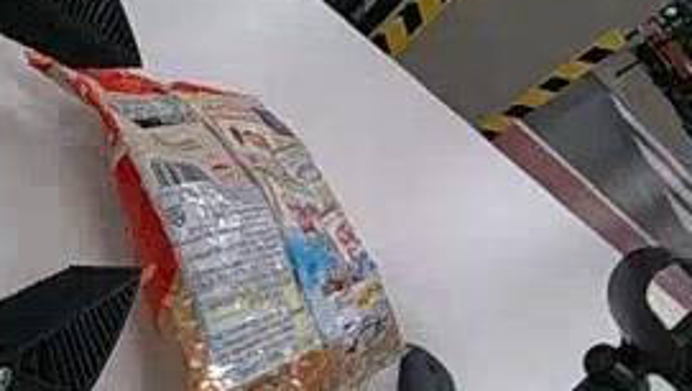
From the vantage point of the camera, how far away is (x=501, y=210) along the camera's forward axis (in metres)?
0.641

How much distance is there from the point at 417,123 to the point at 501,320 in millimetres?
233

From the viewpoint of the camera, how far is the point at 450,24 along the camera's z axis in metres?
2.221

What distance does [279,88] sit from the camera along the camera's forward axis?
1.555 ft

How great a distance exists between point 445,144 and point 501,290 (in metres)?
0.184

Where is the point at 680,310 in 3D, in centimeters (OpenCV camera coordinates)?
(51.4, 17.6, 88.1)

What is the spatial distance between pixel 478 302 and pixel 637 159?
580.7cm

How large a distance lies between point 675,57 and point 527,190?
30.519ft

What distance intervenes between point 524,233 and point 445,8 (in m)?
1.737

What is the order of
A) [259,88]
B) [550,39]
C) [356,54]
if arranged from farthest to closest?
1. [550,39]
2. [356,54]
3. [259,88]

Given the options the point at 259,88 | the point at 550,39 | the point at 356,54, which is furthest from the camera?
the point at 550,39

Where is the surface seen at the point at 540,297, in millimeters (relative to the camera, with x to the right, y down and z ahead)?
(199, 105, 585)

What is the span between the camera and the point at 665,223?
4.701 meters

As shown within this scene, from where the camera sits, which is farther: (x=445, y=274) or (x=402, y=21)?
(x=402, y=21)

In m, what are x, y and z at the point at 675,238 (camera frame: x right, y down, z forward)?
(2.692, 0.351, 4.654)

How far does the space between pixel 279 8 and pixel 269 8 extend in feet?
0.066

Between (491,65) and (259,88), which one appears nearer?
(259,88)

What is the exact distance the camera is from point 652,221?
445.3 cm

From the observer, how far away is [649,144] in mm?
6619

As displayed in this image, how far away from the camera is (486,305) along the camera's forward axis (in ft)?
1.693

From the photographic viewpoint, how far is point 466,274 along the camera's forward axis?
1.713 ft

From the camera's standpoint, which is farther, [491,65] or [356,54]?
[491,65]

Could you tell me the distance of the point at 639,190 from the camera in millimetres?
4793
